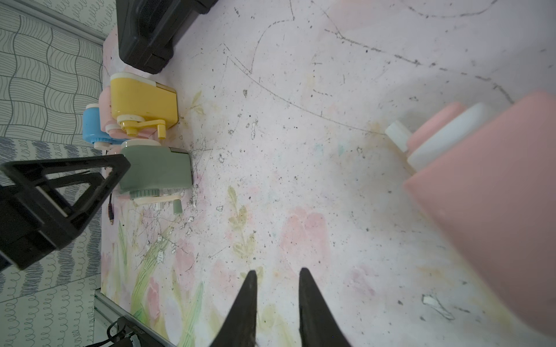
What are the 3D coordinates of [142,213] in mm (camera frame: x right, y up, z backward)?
(-278, -85, -405)

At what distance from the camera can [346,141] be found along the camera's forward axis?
0.569ft

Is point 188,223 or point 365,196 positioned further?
point 188,223

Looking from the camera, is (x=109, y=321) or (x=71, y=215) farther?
(x=109, y=321)

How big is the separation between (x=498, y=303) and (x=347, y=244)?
3.53 inches

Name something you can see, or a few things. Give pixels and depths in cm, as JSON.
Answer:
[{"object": "darker panel", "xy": [179, 150], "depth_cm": 29.9}, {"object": "blurred pink sharpener", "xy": [496, 186], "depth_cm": 6.7}]

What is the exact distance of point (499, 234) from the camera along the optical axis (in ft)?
0.22

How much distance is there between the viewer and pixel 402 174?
0.487 feet

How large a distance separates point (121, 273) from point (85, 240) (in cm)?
21.3

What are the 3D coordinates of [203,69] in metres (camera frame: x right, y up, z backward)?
(-0.111, 0.145, -0.302)

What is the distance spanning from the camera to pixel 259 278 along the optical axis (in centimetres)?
22.2

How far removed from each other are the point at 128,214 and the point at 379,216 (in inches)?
20.33

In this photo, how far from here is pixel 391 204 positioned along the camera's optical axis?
0.15 meters

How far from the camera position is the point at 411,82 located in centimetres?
14.7

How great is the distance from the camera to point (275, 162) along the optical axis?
217 millimetres

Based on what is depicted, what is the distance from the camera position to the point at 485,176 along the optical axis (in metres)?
0.07

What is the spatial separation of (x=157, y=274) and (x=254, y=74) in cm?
36.5

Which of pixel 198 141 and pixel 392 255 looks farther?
pixel 198 141
